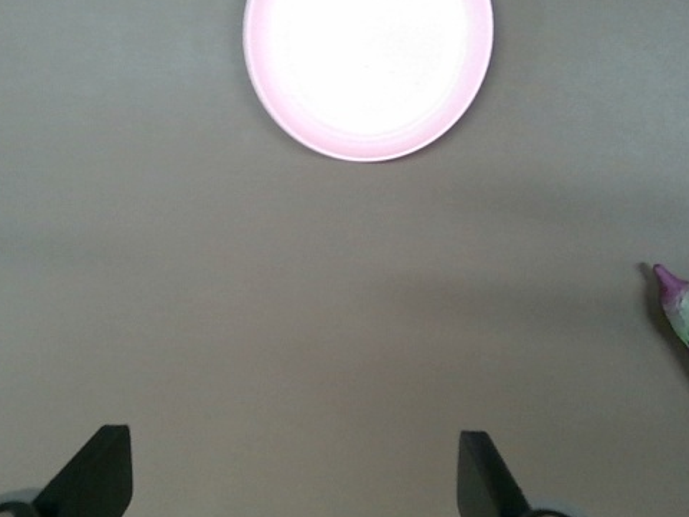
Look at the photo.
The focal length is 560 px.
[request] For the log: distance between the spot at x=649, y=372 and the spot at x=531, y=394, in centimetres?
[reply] 11.1 centimetres
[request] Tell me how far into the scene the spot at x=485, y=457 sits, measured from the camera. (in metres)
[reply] 0.134 metres
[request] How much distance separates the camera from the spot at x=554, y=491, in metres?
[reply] 0.566 metres
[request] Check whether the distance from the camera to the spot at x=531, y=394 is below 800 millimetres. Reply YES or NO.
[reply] YES
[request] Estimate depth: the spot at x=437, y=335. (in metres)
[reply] 0.530 metres
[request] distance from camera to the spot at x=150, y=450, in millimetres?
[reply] 573 millimetres
